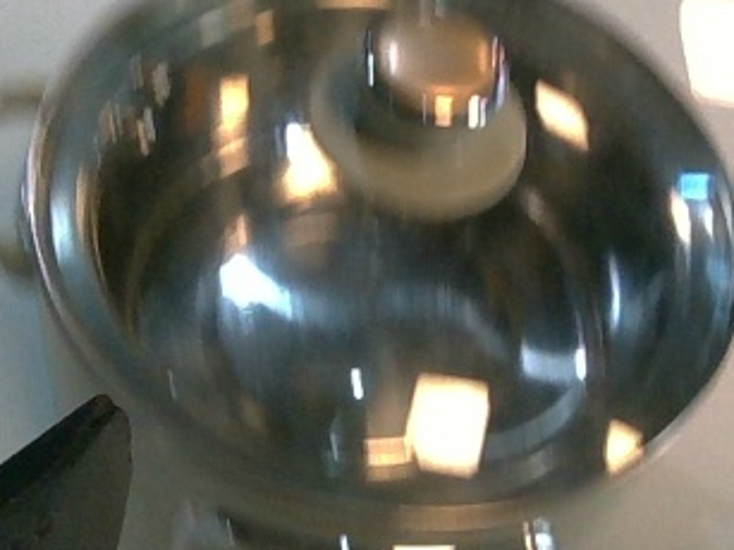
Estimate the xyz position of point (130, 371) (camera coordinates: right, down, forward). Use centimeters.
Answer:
(-6.7, 2.7, 27.8)

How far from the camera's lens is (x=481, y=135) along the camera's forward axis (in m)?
0.30

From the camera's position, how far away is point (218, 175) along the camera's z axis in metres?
0.38

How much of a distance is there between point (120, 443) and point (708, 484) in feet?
1.26

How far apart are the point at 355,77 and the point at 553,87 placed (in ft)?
0.37

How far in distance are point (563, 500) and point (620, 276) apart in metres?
0.11

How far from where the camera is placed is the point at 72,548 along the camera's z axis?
90mm

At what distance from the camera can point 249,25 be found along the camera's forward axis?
37.0 centimetres

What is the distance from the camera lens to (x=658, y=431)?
0.966 feet

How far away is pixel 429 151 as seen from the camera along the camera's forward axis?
29.7cm

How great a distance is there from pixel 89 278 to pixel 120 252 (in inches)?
1.62

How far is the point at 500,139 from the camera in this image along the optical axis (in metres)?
0.31

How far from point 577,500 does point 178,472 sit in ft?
0.38

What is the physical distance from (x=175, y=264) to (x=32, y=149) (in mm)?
68

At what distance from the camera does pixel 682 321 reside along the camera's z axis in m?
0.33

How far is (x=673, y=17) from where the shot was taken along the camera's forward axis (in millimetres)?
641

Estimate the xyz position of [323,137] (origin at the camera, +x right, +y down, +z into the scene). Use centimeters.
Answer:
(-1.4, -4.5, 30.9)

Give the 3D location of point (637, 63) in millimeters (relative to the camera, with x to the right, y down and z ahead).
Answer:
(108, -85, 372)
